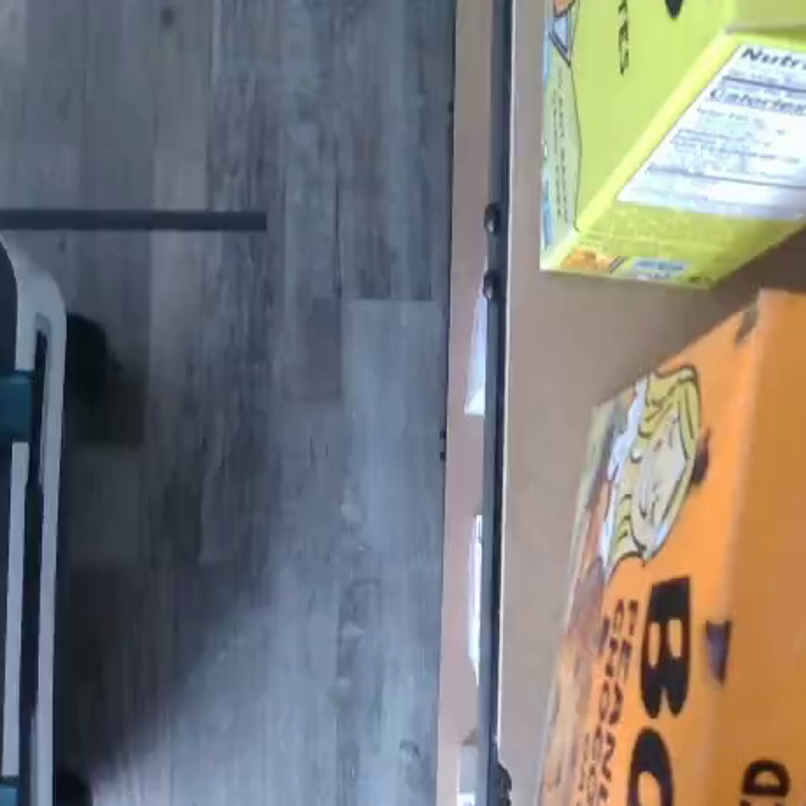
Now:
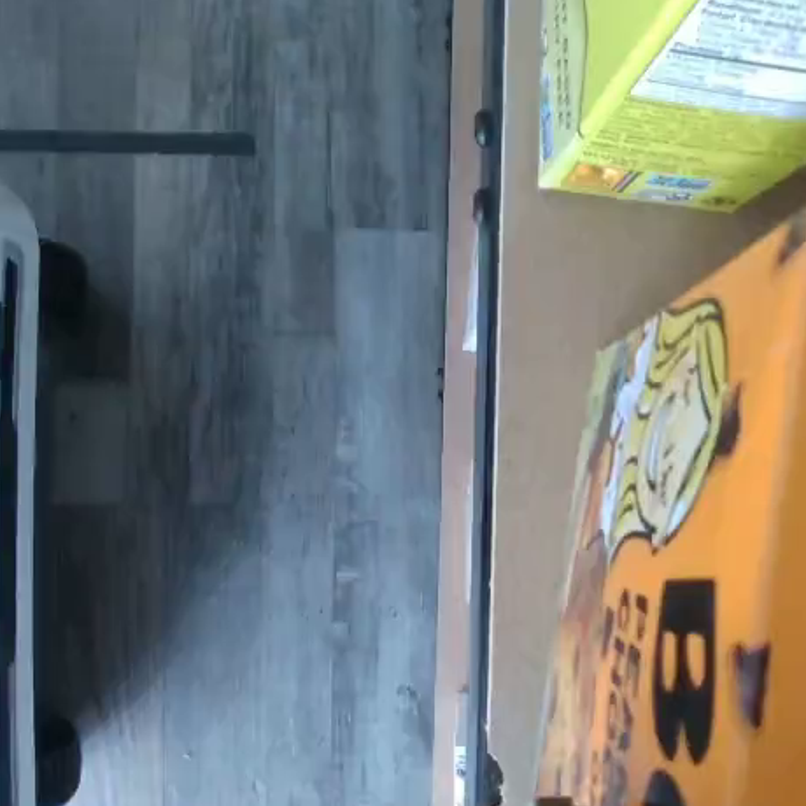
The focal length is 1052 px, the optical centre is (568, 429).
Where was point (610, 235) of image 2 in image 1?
[602, 309]
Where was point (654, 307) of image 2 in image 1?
[643, 370]
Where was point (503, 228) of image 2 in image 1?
[510, 303]
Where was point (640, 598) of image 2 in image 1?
[632, 602]
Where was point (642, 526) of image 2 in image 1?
[635, 547]
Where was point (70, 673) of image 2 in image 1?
[82, 731]
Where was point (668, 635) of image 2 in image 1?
[653, 625]
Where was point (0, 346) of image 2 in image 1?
[30, 412]
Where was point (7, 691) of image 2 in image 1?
[29, 742]
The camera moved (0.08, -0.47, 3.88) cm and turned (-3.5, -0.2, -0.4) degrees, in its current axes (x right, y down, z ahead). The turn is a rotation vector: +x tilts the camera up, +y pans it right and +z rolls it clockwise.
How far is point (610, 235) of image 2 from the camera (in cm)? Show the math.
In image 1: (602, 309)
Lens distortion: small
Corrected for the turn = (602, 309) rotated by (3.5, 0.2, 0.4) degrees = (607, 244)
Parallax in y = 244 − 235 = 9 px, too small to triangulate
Depth ≈ 25.8 cm
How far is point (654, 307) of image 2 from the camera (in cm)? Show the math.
In image 1: (643, 370)
Lens distortion: small
Corrected for the turn = (643, 370) rotated by (3.5, 0.2, 0.4) degrees = (648, 306)
Parallax in x = 648 − 654 = -6 px, too small to triangulate
Depth ≈ 25.9 cm
